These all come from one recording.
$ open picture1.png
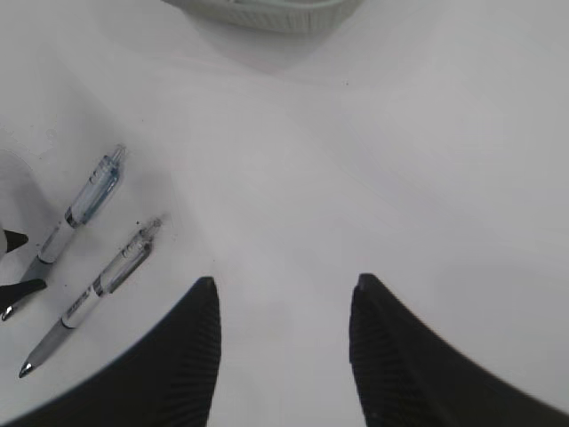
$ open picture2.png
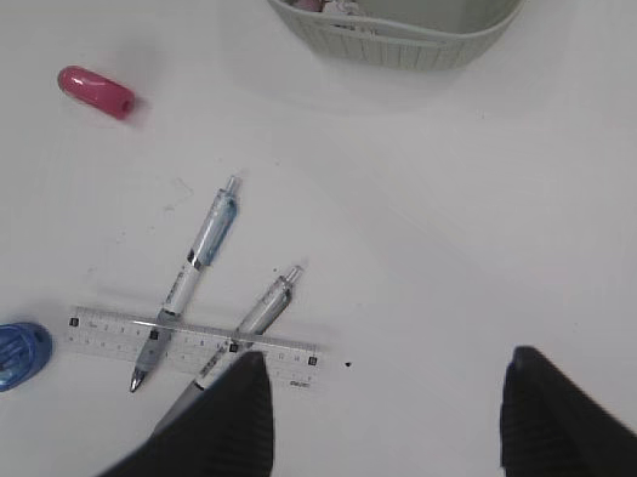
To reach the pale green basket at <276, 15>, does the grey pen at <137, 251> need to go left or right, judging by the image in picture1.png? right
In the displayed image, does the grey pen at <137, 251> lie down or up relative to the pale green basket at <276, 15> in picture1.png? down
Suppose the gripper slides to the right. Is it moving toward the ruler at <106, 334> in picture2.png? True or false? false
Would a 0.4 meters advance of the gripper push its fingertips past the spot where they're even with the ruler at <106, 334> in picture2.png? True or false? true
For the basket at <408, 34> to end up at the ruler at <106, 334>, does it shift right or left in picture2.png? left
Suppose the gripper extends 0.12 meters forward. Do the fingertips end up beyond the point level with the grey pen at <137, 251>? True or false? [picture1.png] false
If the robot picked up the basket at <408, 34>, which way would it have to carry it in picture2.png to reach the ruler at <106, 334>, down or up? down
